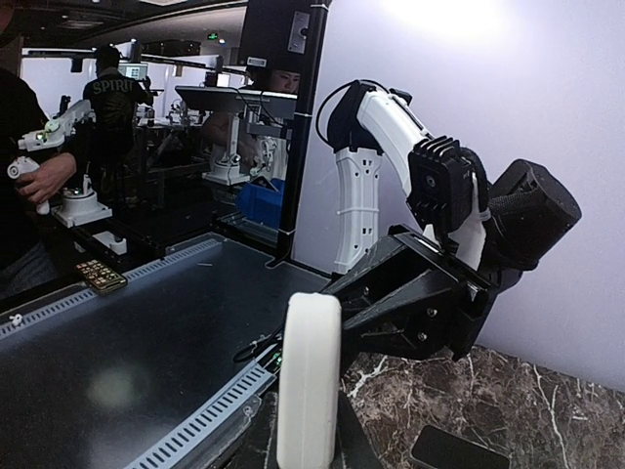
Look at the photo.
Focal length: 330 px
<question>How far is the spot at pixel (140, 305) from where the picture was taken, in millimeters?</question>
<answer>About 571 mm from the camera.</answer>
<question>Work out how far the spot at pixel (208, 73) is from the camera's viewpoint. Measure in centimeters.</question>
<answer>Approximately 370.8 cm.</answer>
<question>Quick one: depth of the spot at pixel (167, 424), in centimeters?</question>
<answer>Maybe 35.7 cm.</answer>
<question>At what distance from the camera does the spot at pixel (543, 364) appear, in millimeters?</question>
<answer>The depth is 577 mm.</answer>
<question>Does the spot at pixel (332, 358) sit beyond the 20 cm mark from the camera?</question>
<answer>no</answer>
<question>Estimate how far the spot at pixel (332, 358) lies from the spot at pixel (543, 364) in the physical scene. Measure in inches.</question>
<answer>About 30.9 in, straight-line.</answer>
